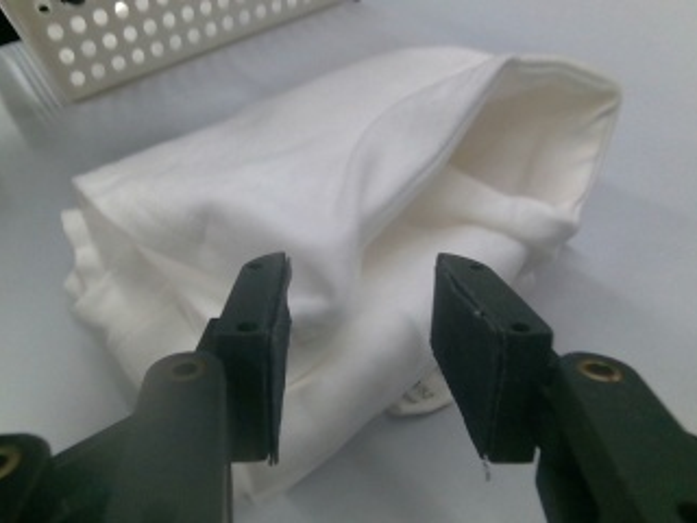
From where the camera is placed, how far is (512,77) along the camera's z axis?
0.482 feet

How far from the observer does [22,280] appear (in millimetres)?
206

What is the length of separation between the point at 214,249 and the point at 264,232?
0.066 ft

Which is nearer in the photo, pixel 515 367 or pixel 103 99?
pixel 515 367

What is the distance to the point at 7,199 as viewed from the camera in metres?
0.24

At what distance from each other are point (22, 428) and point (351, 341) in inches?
5.31

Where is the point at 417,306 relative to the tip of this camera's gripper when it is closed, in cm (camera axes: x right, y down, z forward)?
(1.5, 0.5, 0.8)

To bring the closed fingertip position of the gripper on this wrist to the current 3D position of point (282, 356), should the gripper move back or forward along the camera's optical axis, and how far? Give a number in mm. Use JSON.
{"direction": "back", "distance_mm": 31}

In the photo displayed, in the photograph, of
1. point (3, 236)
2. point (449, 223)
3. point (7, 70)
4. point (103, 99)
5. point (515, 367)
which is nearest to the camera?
point (515, 367)

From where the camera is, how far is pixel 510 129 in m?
0.17

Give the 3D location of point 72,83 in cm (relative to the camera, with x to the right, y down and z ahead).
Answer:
(-17.8, -11.5, 29.3)

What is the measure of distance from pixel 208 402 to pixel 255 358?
12mm

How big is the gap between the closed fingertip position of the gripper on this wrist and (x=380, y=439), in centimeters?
6.9

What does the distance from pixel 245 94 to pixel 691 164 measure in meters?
0.25

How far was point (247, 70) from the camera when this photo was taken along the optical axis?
0.32m

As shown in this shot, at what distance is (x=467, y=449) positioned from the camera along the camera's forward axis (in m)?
0.15

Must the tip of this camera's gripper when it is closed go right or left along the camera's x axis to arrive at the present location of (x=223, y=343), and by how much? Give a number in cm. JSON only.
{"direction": "left", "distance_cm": 2.1}

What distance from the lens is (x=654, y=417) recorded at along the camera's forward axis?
0.06m

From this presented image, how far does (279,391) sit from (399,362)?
0.146ft

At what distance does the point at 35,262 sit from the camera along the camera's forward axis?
0.21m

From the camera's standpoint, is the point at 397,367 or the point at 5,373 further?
the point at 5,373

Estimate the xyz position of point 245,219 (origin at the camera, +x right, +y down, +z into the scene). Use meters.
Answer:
(-0.025, -0.010, 0.114)

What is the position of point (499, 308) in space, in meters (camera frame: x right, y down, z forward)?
(0.025, 0.008, 0.080)

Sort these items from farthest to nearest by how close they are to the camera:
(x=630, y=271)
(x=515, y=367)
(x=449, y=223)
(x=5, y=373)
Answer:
(x=630, y=271)
(x=5, y=373)
(x=449, y=223)
(x=515, y=367)

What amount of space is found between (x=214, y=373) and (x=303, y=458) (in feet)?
0.20

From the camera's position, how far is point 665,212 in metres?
0.21

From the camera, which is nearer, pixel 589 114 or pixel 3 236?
pixel 589 114
